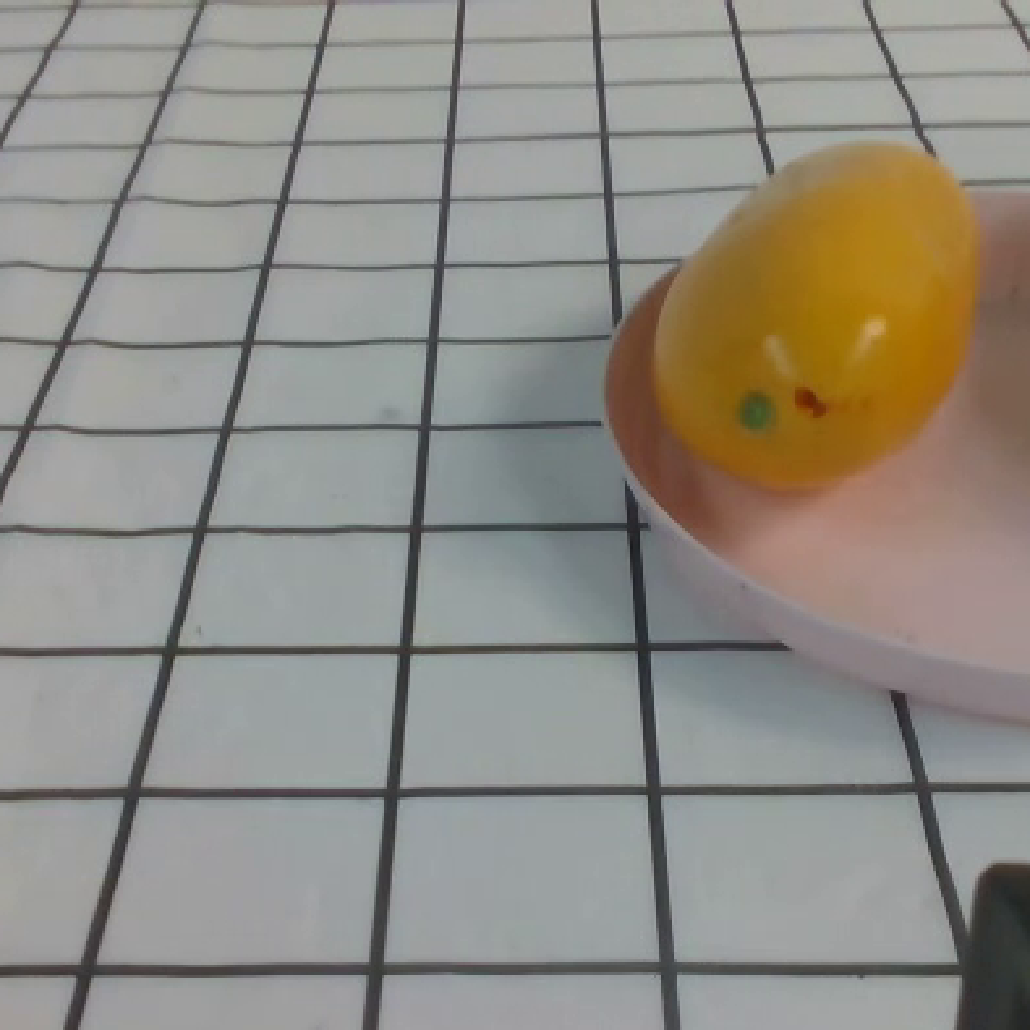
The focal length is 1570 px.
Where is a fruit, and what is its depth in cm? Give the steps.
Position in the image: (816, 320)
Edges: (726, 219), (926, 419)
Apparent size = √((926 − 726)² + (419 − 219)²) = 283 px
Actual size ≈ 5.8 cm
Distance from the camera = focal length × actual size / apparent size = 1570 × 5.8 / 283 = 32.2 cm
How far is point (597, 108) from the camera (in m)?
0.504
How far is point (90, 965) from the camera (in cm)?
26.6
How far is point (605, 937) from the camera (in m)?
0.264
